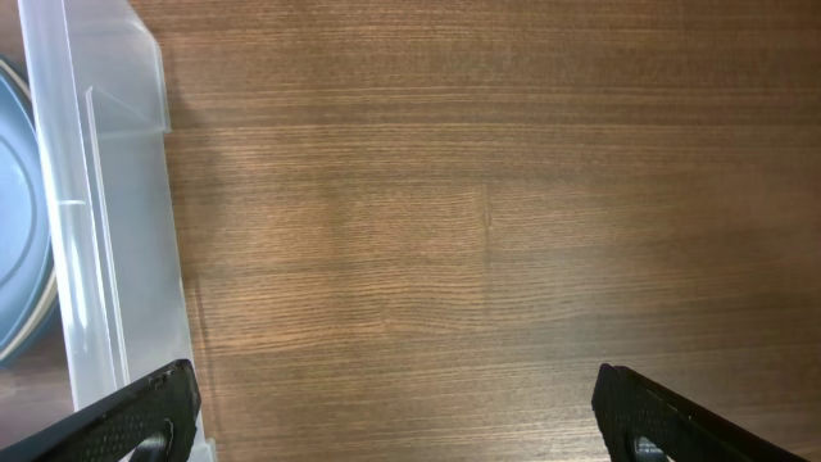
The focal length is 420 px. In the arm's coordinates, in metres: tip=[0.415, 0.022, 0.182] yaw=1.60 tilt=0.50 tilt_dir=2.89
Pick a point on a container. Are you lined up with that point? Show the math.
Container: pixel (93, 50)
Spot straight below the gripper: (367, 294)
Error right in the picture ≈ -0.115 m
Error up in the picture ≈ 0.109 m
Picture right, in the arm's axes = (cos(yaw), sin(yaw)) = (cos(1.60), sin(1.60)) = (-0.029, 1.000)
Picture up, in the arm's axes = (-sin(yaw), cos(yaw)) = (-1.000, -0.029)
Move = error right × picture right + error up × picture up = -0.115 × (-0.029, 1.000) + 0.109 × (-1.000, -0.029) = (-0.106, -0.118) m
Target = tip + move = (0.415, 0.022) + (-0.106, -0.118) = (0.309, -0.096) m
Length of the move = √((-0.106)² + (-0.118)²) = 0.159 m
Lined up (within 0.02 m)? 0.159 ≥ 0.02, so no
